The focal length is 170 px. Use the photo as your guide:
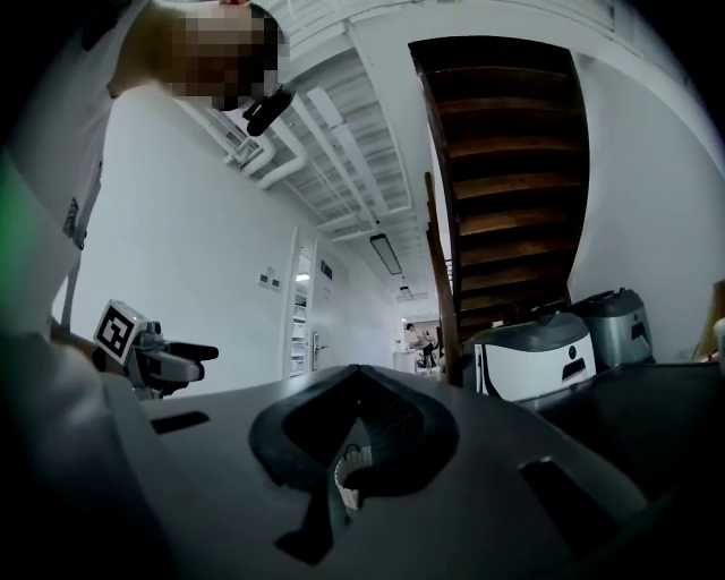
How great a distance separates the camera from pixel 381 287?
4198 mm

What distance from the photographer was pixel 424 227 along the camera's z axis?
196.0 cm

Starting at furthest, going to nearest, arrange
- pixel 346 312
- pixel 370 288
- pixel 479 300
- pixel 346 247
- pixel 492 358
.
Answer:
pixel 370 288
pixel 346 247
pixel 346 312
pixel 479 300
pixel 492 358

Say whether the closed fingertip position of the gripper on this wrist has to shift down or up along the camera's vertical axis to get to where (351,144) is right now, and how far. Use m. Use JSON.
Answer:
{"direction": "up", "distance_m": 1.030}

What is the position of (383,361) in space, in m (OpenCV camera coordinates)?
(0.452, 1.688, 3.425)

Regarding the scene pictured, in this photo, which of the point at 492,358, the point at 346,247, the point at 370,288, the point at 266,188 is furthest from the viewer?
the point at 370,288

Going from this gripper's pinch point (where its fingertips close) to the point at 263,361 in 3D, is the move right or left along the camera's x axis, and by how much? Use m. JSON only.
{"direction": "left", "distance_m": 0.685}

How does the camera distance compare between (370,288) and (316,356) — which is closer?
(316,356)

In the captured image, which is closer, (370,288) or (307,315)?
(307,315)

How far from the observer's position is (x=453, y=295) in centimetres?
162.2

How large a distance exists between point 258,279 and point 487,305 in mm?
2061

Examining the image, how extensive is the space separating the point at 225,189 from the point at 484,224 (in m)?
1.88

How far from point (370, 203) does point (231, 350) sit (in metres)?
1.89

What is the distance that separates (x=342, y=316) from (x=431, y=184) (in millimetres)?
1697

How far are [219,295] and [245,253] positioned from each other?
34.9cm

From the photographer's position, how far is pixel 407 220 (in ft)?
7.20

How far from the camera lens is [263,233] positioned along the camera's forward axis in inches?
47.34

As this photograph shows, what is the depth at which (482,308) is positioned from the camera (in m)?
1.67

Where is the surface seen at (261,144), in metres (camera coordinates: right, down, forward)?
(-0.672, -0.922, 0.840)

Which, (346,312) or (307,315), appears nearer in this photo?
(307,315)

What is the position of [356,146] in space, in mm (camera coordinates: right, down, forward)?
(-43, -969, 1016)

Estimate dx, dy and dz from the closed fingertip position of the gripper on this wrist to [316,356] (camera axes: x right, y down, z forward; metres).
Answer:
(-0.376, 0.562, 1.229)

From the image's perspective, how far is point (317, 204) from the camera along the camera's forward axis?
1883 millimetres

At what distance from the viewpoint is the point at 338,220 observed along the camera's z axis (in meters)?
1.81

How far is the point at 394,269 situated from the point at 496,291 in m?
1.64

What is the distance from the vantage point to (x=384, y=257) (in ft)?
8.11

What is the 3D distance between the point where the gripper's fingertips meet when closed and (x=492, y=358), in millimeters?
844
